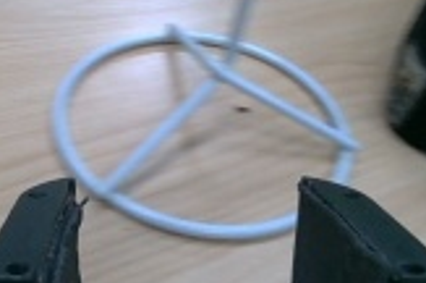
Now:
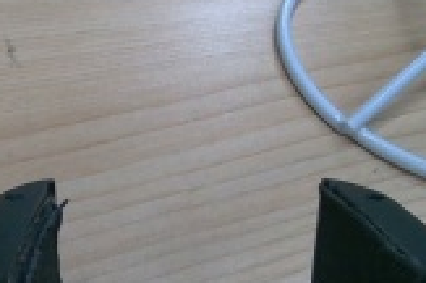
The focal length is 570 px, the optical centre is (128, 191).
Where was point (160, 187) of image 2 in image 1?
out of view
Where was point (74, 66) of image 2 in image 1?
out of view
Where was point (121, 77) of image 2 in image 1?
out of view
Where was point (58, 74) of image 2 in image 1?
out of view
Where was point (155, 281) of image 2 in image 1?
out of view
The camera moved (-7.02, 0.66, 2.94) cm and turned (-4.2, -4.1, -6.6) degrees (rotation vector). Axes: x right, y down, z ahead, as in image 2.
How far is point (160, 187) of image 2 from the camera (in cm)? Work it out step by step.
In image 1: out of view, so can't triangulate
Depth ≈ 18.2 cm
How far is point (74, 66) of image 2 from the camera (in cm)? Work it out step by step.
In image 1: out of view, so can't triangulate
Depth ≈ 21.0 cm
